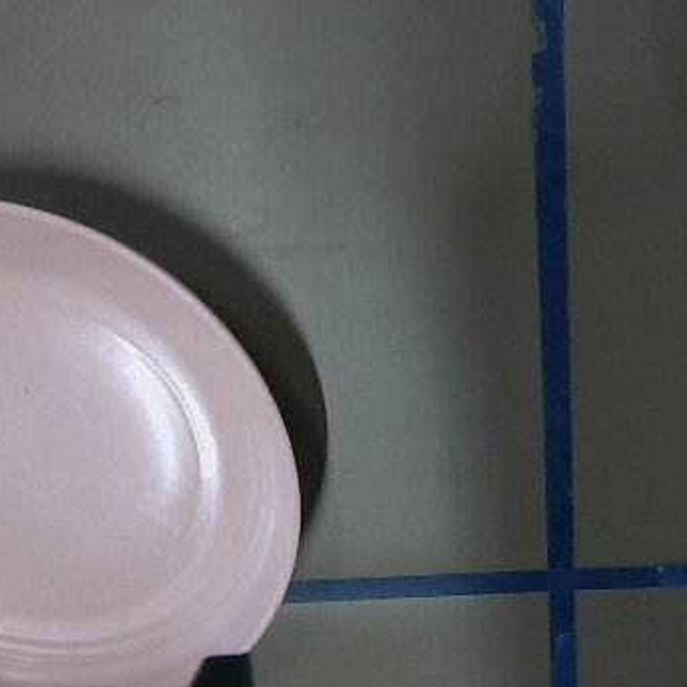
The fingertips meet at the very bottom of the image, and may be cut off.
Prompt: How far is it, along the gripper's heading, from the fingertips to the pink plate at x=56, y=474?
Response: I'd say 0.170m.

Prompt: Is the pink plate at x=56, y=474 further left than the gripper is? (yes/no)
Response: yes

